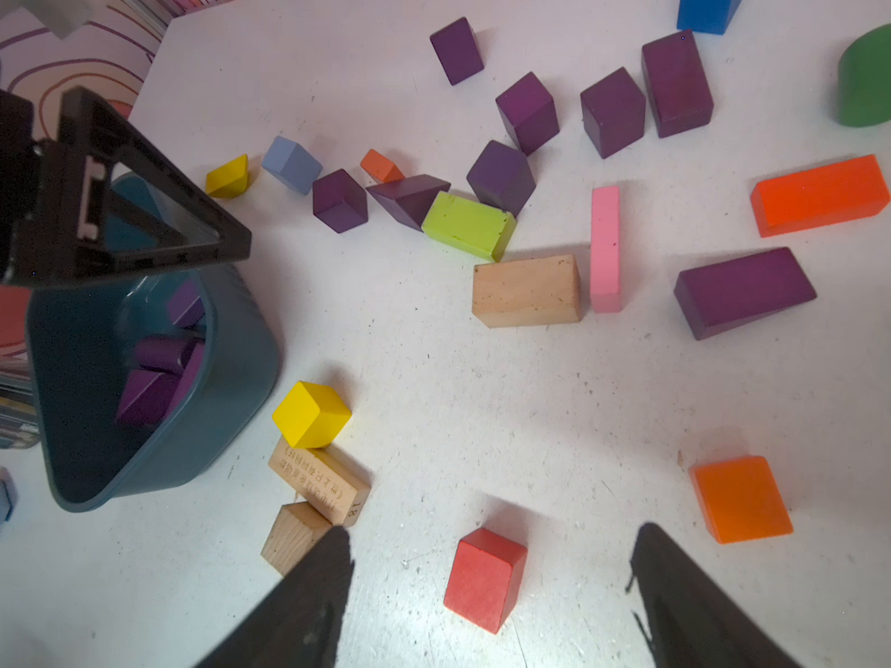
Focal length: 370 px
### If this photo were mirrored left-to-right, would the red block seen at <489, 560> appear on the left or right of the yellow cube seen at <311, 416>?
left

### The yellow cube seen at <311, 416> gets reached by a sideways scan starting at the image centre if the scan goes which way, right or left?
left

